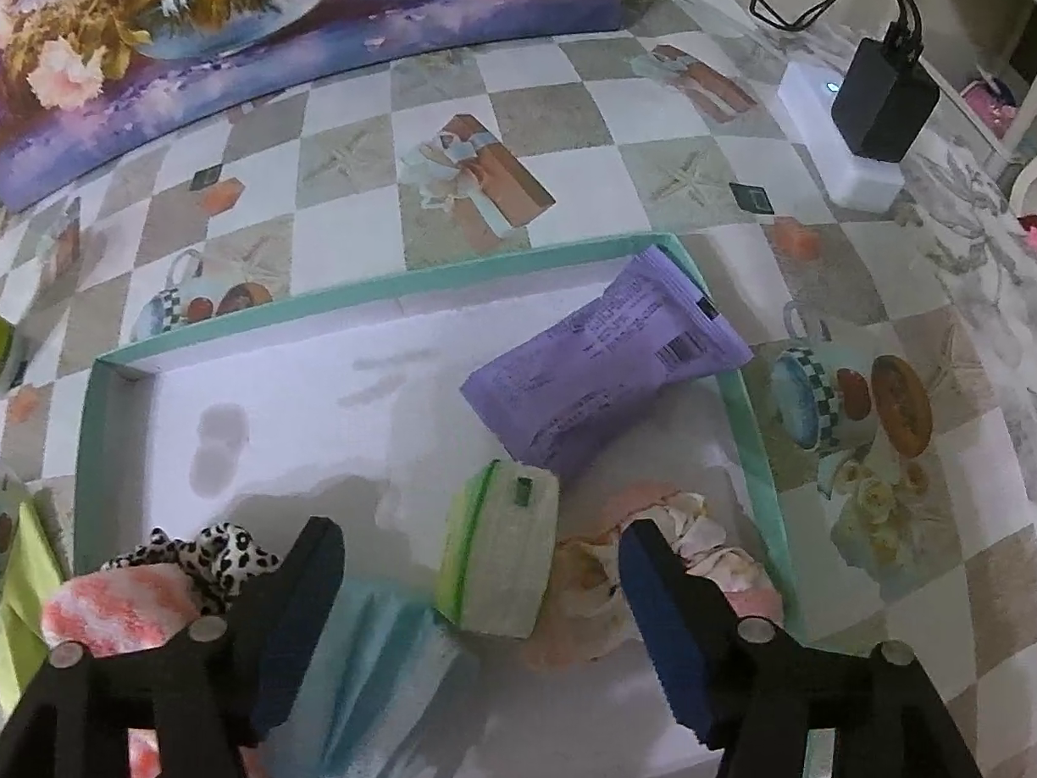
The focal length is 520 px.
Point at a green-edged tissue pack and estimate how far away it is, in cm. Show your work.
Pixel: (496, 558)
Edge pixels: (482, 635), (514, 461)
Size in the image = sqrt((514 - 482)^2 + (635 - 461)^2) = 177 px
Physical size: about 4.7 cm
Depth = focal length * physical size / size in the image = 520 * 4.7 / 177 = 13.8 cm
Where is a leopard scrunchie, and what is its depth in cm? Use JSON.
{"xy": [212, 553], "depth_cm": 16.3}
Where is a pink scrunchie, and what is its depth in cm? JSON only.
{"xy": [721, 566], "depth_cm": 15.3}
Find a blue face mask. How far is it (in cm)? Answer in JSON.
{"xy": [365, 689], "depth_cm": 15.7}
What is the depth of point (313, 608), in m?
0.093
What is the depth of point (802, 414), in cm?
19.9
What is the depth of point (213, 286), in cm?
26.3
